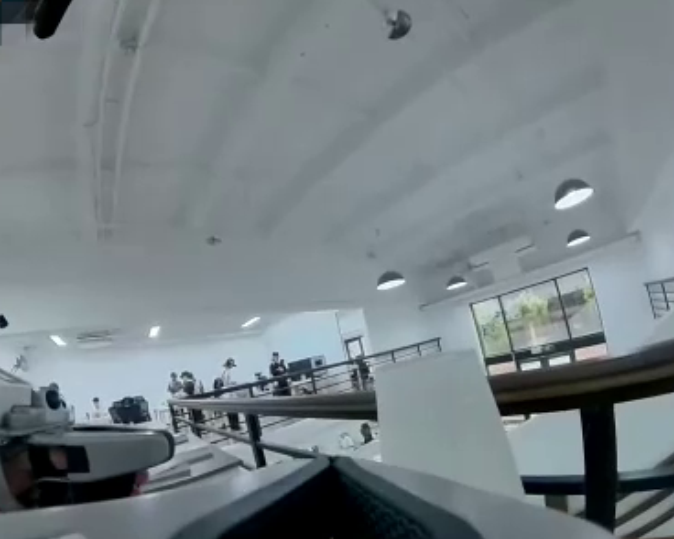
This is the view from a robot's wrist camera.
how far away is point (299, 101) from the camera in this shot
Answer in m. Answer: 2.79
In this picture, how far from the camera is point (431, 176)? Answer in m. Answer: 4.13
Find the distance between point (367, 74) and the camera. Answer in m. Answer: 2.63
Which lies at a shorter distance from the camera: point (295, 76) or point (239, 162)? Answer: point (295, 76)
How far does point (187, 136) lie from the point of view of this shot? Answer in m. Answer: 2.76
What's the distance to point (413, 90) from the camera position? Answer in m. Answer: 2.85
